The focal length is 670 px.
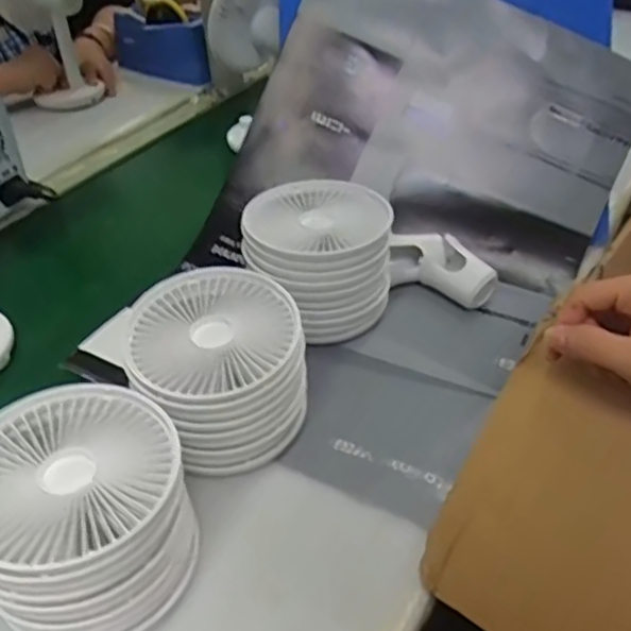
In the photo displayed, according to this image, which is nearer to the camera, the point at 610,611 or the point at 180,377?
the point at 610,611

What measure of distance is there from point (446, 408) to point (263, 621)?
23.0 cm

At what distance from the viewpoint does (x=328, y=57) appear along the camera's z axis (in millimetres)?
756

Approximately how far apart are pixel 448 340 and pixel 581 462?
0.26m

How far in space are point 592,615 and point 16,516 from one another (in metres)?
0.34

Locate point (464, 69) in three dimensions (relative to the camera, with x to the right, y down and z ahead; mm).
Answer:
(164, -270, 740)

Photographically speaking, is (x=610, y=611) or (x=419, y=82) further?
(x=419, y=82)

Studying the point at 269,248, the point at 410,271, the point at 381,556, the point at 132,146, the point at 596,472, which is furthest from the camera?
the point at 132,146

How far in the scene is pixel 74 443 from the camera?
1.405 feet

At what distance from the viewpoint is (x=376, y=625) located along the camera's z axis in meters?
0.43

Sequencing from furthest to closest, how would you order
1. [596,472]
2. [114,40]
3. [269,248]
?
[114,40]
[269,248]
[596,472]

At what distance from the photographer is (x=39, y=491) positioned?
397 millimetres

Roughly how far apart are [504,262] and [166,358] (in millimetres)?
399

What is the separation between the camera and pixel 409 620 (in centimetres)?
43.3

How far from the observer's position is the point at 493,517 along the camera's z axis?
432 mm

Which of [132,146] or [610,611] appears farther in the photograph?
[132,146]

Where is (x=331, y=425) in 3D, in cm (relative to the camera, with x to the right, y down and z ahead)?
(1.4, 9.1, 56.0)

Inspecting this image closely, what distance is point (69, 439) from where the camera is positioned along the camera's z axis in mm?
432

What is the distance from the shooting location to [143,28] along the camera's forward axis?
3.842 feet

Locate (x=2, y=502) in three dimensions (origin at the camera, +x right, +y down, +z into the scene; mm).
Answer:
(-181, 108, 389)

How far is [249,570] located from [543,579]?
0.630 feet

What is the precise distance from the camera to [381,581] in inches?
17.77

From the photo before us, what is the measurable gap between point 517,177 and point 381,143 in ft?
0.50
